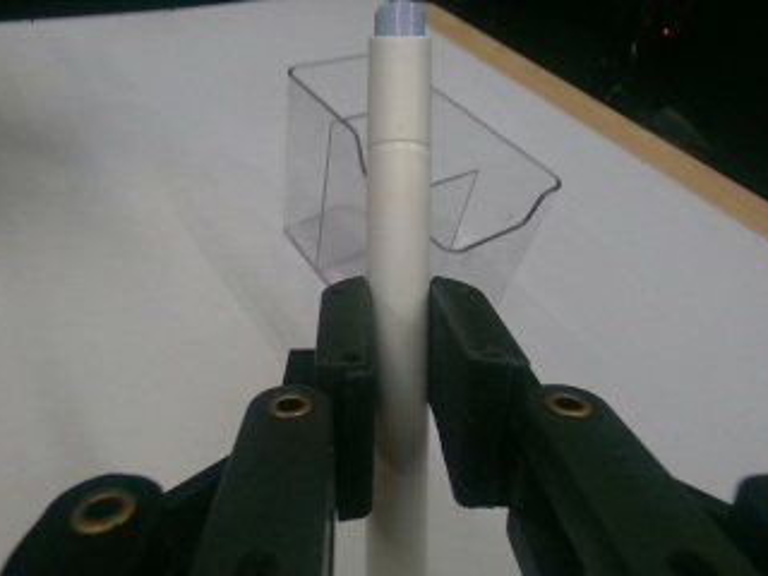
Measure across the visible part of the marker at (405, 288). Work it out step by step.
Real span ≈ 1.0 cm
Endpoints: (370, 288), (428, 288)
Span in pixels = 428 - 370 = 58 px
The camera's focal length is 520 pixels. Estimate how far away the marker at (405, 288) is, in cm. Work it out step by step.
Distance from the camera = focal length × real span / span in pixels = 520 × 1.0 / 58 = 9.0 cm
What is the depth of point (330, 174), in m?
0.25
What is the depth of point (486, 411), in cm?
7.2
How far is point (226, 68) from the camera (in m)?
0.47
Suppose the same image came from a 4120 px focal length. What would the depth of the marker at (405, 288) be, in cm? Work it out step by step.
Distance from the camera = focal length × real span / span in pixels = 4120 × 1.0 / 58 = 71.0 cm
